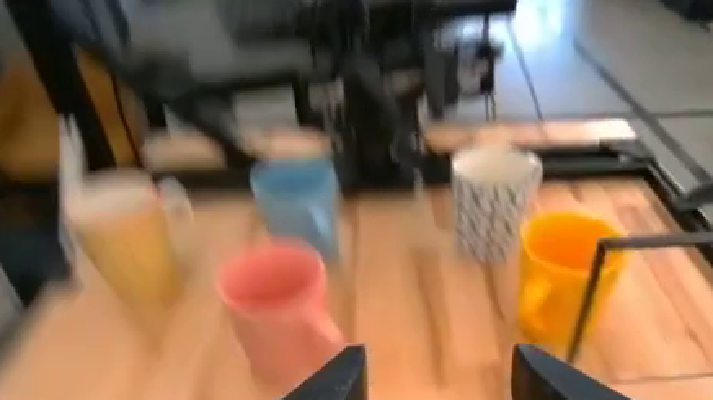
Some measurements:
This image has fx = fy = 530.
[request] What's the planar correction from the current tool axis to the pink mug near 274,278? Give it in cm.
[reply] Go 12.0 cm to the left and 11.3 cm down.
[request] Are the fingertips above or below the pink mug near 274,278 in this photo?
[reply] In the photo, the fingertips are below the pink mug near 274,278.
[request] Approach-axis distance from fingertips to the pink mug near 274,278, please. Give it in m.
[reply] The pink mug near 274,278 is 0.338 m ahead.
